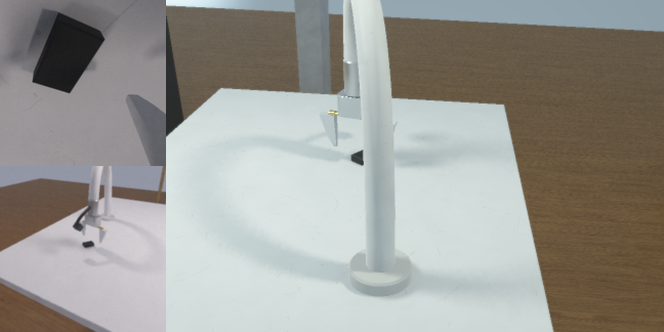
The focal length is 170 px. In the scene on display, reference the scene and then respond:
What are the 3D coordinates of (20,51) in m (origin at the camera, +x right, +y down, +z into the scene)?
(-0.044, -0.022, 0.113)

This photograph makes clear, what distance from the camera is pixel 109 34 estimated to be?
116 mm

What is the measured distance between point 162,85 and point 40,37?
112mm

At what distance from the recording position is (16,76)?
0.12 metres

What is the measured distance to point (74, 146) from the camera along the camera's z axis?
0.20m

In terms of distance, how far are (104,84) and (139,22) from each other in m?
0.05

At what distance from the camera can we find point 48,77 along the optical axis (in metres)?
0.11

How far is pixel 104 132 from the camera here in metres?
0.19

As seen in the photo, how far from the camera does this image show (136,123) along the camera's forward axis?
101 millimetres

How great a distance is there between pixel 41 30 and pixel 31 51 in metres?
0.02

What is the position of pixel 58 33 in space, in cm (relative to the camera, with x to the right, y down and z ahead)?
(-1.4, -2.8, 9.3)

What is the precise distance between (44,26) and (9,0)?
0.03 m

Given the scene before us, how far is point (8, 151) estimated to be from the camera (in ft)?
0.64

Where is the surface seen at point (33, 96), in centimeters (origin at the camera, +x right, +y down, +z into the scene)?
(-4.4, 1.2, 14.2)

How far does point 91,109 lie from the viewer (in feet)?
0.54

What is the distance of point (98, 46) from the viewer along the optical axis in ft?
0.34
